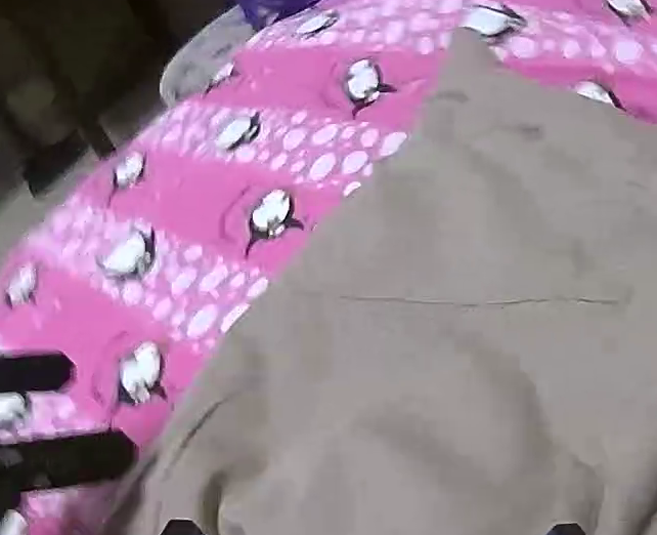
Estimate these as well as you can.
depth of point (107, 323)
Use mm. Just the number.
417
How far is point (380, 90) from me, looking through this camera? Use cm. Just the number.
46.7
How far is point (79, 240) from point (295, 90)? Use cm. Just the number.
22.2
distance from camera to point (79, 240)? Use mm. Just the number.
514
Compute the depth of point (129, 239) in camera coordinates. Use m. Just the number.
0.480
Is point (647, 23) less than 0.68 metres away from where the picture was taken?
yes
